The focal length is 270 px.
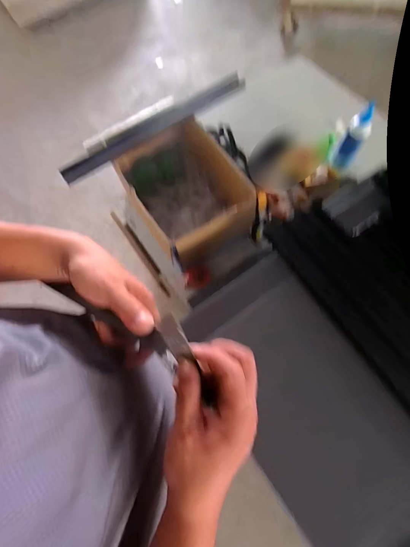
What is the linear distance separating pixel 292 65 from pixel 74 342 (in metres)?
1.206

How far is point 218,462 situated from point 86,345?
169 mm

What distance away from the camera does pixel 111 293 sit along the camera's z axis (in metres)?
0.263

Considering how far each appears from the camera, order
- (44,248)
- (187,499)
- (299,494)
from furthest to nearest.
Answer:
1. (299,494)
2. (44,248)
3. (187,499)

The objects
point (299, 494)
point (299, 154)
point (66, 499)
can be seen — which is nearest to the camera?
point (66, 499)

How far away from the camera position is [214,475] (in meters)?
0.217

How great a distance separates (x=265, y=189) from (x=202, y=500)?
754 millimetres

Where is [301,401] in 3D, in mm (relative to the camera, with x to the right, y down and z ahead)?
(169, 224, 476)

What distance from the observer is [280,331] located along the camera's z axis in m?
0.499

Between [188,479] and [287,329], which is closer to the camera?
[188,479]

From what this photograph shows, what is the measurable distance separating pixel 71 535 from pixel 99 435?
0.061 m

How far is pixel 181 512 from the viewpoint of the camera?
218 mm

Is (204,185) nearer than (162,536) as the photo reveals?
No

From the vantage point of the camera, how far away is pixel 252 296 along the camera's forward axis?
0.497 metres

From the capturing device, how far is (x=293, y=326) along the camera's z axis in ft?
1.630

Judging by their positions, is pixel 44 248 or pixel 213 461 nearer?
pixel 213 461

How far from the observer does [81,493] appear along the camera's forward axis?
0.646 feet

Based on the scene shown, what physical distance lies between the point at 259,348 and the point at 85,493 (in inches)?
13.98

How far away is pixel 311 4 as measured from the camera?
2.040 metres

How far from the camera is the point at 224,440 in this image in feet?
0.716

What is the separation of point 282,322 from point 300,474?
249 mm

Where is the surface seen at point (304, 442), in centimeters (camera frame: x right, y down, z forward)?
(16.9, 28.7, 46.0)

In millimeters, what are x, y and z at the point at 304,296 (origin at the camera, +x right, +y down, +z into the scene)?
(178, 42, 487)
